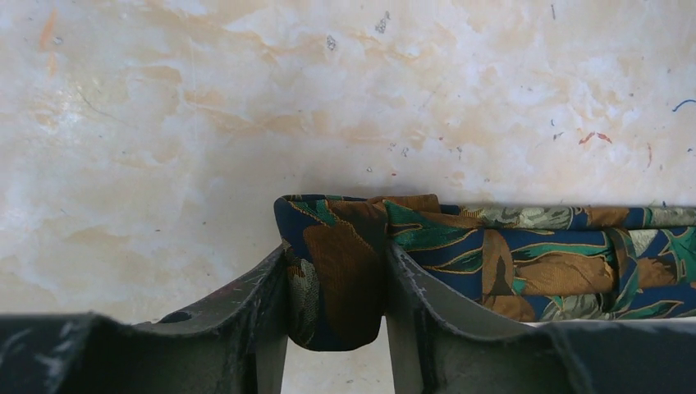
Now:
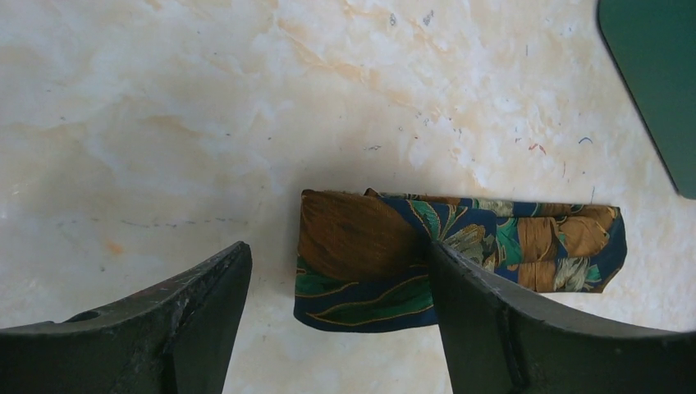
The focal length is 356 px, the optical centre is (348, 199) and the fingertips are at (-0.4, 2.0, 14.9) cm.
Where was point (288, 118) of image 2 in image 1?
[222, 196]
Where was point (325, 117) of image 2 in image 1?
[266, 183]
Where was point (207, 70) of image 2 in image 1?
[119, 172]
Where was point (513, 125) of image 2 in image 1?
[546, 118]
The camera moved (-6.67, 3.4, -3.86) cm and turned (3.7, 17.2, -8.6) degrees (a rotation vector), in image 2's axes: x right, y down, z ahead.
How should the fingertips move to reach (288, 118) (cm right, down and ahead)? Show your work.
Same point in image 1: (222, 196)
Lens distortion: small
With the camera's turn undone = (222, 196) rotated by (-3.7, -17.2, 8.6) degrees = (84, 189)
Disparity in x = 84 - 288 = -204 px
Pixels from centre = 84 - 348 = -264 px
Depth = (focal length * move right - pixels from centre * move ahead) / disparity = (356 * (-6.67) - (-264) * (-3.86)) / (-204) = (-2374.52 - 1019.04) / (-204) = -3393.56 / (-204) = 16.6 cm
Right of the camera = (x - centre x) * depth / focal length = (288 - 348) * 16.6 / 356 = -2.8 cm
Down from the camera = (y - centre y) * depth / focal length = (118 - 199) * 16.6 / 356 = -3.8 cm
From the fingertips = (right, down, depth) - fingertips = (-2.8, -3.8, 16.6) - (-0.4, 2.0, 14.9) = (-2.4, -5.8, 1.7) cm
Is that point where the fingertips would close? no
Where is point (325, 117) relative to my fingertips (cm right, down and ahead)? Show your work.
Same point in image 1: (266, 183)
Lens distortion: small
With the camera's turn undone = (266, 183) rotated by (-3.7, -17.2, 8.6) degrees = (144, 183)
Disparity in x = 144 - 325 = -181 px
Pixels from centre = 144 - 348 = -204 px
Depth = (focal length * move right - pixels from centre * move ahead) / disparity = (356 * (-6.67) - (-204) * (-3.86)) / (-181) = (-2374.52 - 787.44) / (-181) = -3161.96 / (-181) = 17.5 cm
Right of the camera = (x - centre x) * depth / focal length = (325 - 348) * 17.5 / 356 = -1.1 cm
Down from the camera = (y - centre y) * depth / focal length = (117 - 199) * 17.5 / 356 = -4.0 cm
From the fingertips = (right, down, depth) - fingertips = (-1.1, -4.0, 17.5) - (-0.4, 2.0, 14.9) = (-0.7, -6.0, 2.6) cm
Is that point where the fingertips would close? no
